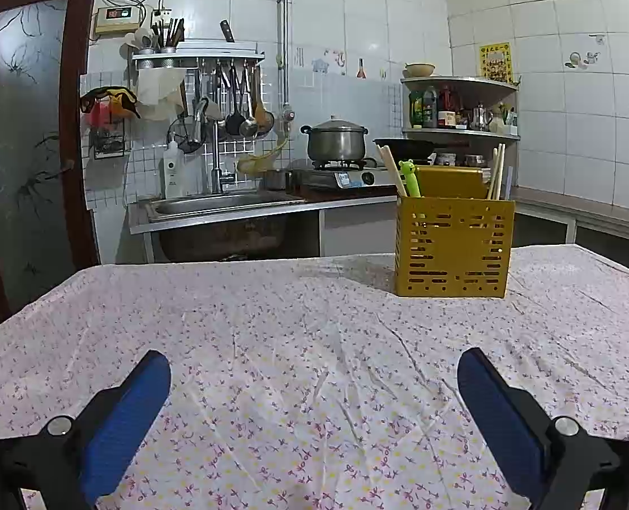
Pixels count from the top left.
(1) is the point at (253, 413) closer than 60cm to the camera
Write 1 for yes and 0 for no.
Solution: 1
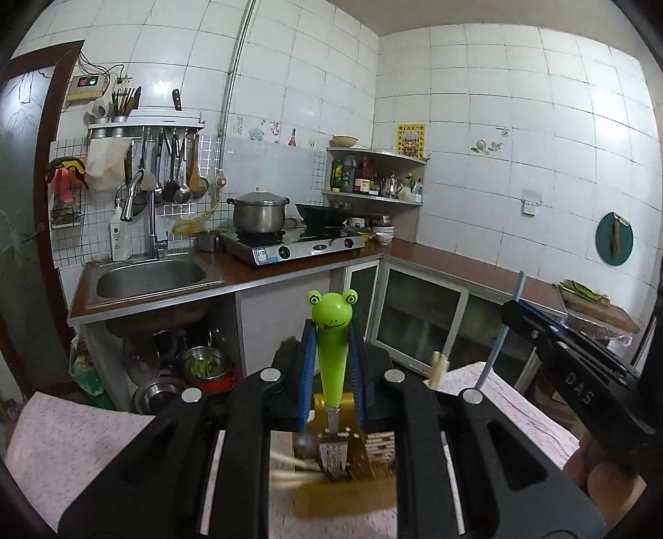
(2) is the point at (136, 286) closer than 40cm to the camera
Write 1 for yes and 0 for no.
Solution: 0
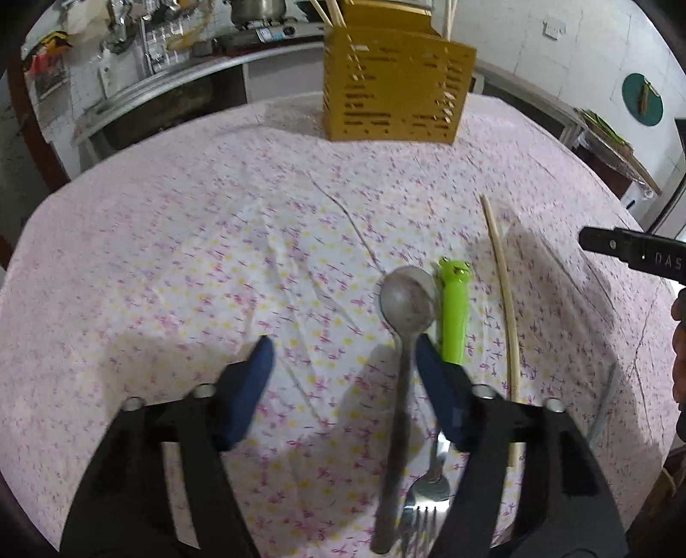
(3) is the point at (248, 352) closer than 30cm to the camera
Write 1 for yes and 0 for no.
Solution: 1
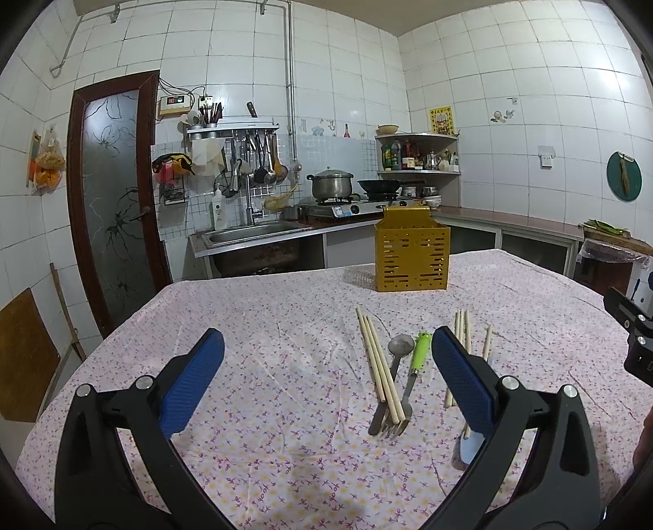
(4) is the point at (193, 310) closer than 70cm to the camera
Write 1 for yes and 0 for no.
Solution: 1
